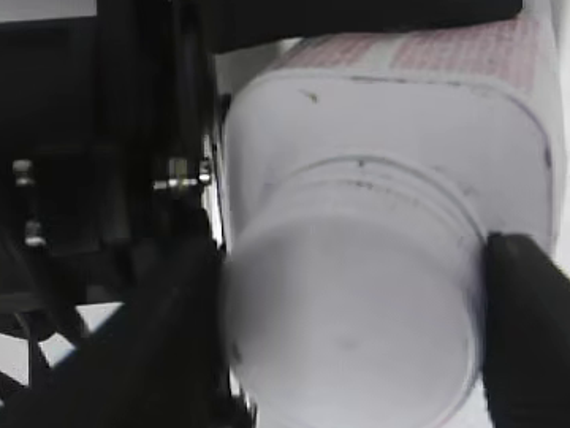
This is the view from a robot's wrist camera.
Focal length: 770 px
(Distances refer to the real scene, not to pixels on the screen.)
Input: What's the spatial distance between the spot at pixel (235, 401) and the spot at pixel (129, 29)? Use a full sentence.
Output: The straight-line distance between the spot at pixel (235, 401) and the spot at pixel (129, 29) is 103mm.
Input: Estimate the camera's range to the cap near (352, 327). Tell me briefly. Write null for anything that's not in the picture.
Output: The depth of the cap near (352, 327) is 110mm.
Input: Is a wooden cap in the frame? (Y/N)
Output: N
